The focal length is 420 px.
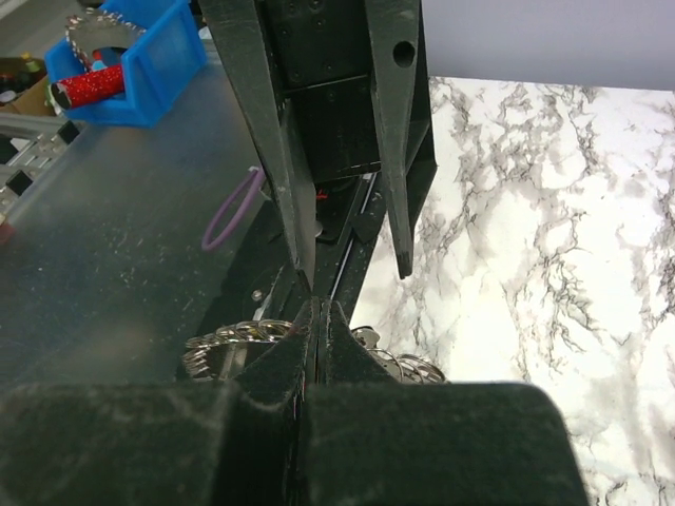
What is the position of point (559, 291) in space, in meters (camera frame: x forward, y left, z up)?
(0.414, -0.220, -0.036)

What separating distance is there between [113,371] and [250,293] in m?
0.160

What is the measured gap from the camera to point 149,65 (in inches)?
24.55

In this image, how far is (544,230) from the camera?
45.8cm

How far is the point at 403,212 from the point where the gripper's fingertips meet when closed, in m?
0.046

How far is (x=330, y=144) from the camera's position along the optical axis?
0.656ft

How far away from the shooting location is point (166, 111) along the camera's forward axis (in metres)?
0.682

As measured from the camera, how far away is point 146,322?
455 millimetres

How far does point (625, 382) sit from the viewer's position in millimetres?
356

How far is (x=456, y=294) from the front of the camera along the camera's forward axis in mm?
426

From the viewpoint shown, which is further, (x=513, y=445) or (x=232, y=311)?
(x=232, y=311)

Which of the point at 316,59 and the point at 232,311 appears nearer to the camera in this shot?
the point at 316,59

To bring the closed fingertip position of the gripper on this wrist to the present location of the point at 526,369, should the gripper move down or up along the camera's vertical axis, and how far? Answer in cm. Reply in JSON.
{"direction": "down", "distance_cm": 8.4}

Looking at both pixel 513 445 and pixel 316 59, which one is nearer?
pixel 513 445

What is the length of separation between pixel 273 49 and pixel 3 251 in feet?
1.884

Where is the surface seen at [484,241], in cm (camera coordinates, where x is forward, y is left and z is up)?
(45.9, -16.0, 1.5)

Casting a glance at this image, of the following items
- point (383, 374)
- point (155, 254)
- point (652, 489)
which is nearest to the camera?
point (383, 374)

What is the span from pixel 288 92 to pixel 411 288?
29.5 cm

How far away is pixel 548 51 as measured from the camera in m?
0.604

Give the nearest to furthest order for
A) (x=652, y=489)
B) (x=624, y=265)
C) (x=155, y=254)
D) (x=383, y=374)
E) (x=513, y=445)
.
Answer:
(x=513, y=445) → (x=383, y=374) → (x=652, y=489) → (x=624, y=265) → (x=155, y=254)

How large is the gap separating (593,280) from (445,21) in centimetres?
43.8

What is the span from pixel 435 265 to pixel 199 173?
354 mm

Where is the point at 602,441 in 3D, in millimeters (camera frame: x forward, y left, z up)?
(333, -213, -151)

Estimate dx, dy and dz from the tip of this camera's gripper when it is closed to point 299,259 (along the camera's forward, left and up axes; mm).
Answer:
(4, 9, 18)

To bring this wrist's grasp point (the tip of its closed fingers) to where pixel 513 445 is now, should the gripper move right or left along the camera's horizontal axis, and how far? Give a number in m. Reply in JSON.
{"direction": "right", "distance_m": 0.019}

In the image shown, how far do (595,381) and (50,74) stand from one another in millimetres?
811

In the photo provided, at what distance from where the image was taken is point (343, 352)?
3.81 inches
